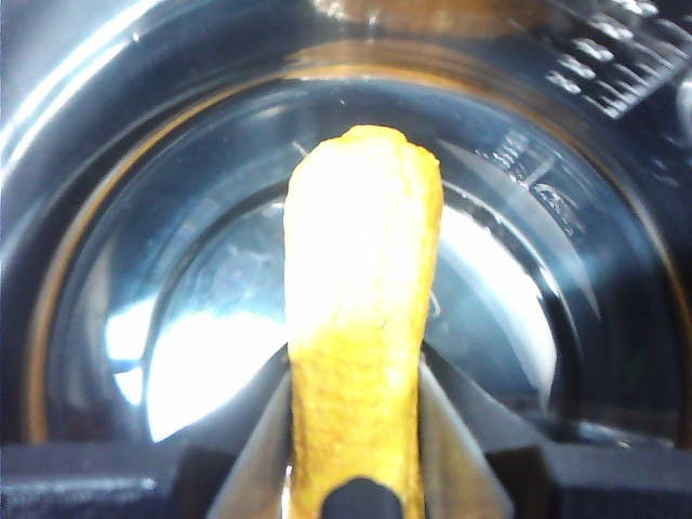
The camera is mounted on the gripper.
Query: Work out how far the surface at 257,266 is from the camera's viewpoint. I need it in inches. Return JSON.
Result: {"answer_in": 7.2}
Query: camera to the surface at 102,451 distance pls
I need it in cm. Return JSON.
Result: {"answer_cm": 5.7}
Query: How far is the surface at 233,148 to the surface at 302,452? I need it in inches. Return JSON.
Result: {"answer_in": 3.8}
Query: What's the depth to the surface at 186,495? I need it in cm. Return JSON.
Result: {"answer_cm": 6.9}
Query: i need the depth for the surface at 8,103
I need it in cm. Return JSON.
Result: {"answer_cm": 11.3}
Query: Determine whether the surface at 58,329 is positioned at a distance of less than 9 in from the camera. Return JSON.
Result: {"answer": true}
